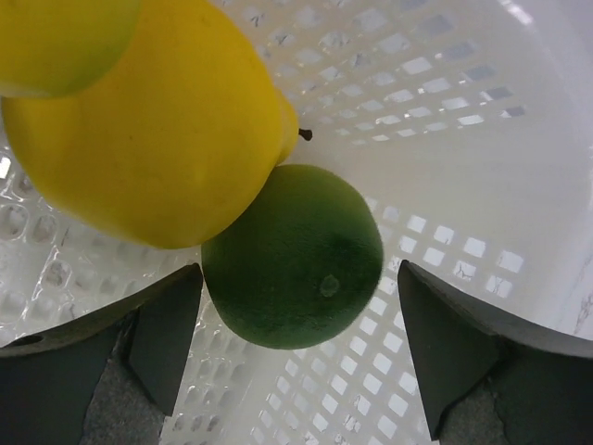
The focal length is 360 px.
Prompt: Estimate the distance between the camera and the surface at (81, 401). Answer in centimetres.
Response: 6.9

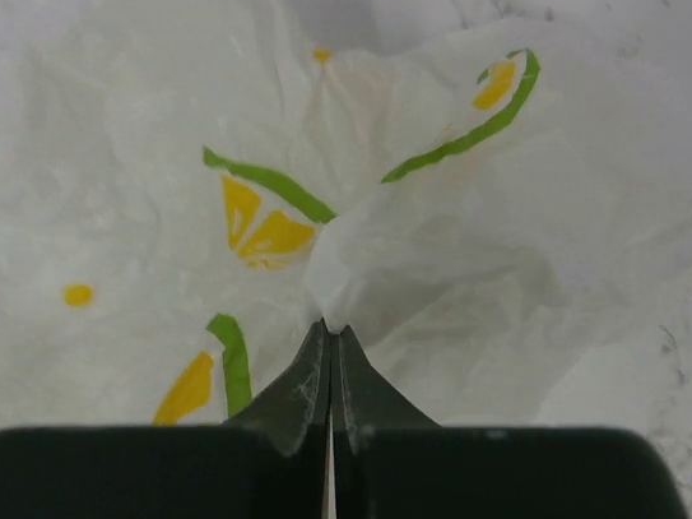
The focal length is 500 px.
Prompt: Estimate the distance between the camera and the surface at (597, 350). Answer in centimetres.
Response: 18.8

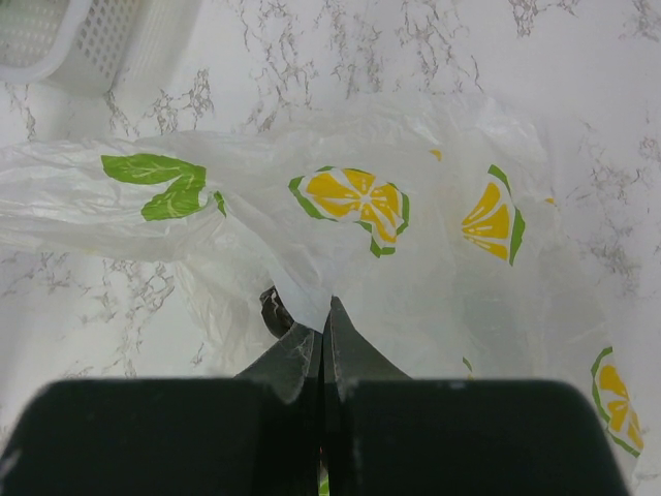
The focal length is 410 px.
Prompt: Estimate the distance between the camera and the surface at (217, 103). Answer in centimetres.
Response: 40.8

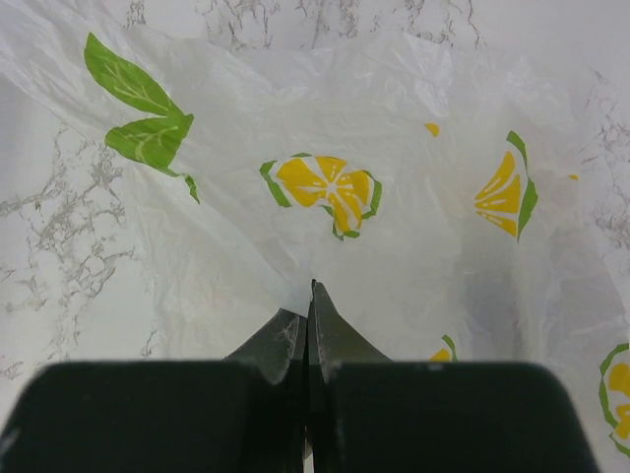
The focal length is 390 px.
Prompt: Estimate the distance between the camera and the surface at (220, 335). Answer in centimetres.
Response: 30.7

